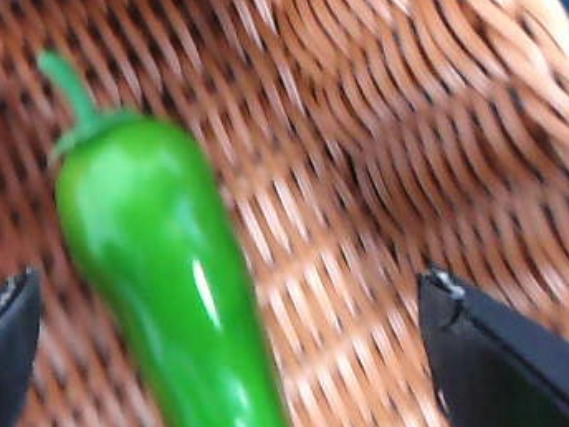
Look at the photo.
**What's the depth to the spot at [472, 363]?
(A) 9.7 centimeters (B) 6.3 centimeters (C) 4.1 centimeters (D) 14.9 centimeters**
A

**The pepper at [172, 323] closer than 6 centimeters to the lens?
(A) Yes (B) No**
B

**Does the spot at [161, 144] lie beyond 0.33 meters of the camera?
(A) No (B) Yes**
A

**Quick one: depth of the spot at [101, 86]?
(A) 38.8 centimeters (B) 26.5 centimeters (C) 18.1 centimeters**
C

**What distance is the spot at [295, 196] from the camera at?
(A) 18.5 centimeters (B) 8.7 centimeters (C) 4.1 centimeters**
A

